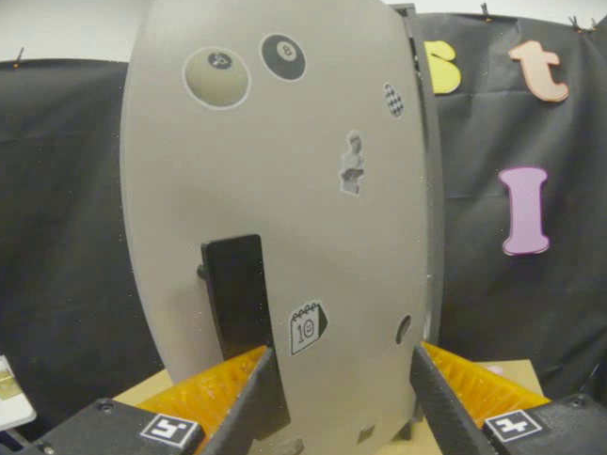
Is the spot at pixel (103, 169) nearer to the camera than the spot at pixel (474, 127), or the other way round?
the spot at pixel (474, 127)
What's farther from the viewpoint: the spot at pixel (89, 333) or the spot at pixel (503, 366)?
the spot at pixel (89, 333)
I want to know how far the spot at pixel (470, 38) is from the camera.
about 718mm
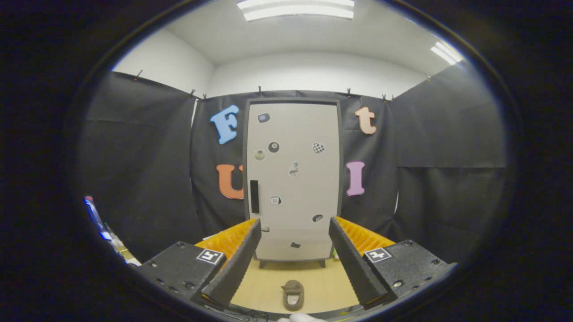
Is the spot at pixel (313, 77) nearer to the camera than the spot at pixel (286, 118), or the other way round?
the spot at pixel (286, 118)
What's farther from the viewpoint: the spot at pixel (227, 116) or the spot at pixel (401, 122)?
the spot at pixel (227, 116)
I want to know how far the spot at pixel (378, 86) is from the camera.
about 1123mm
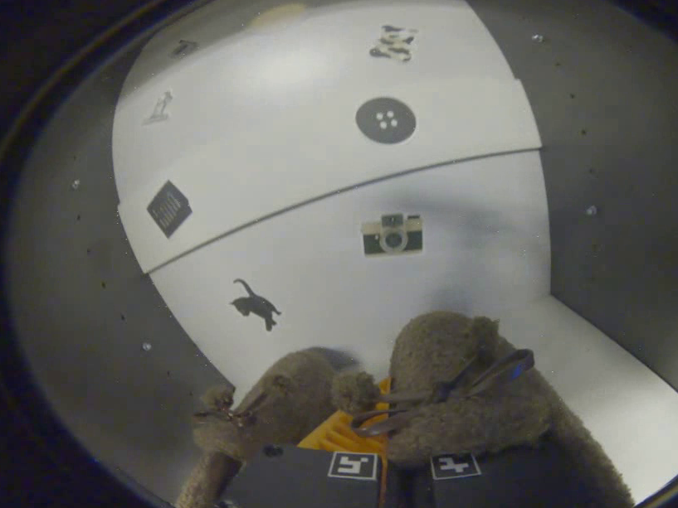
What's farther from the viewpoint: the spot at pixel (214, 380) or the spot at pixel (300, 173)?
the spot at pixel (214, 380)
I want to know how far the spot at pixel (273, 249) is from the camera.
about 193mm
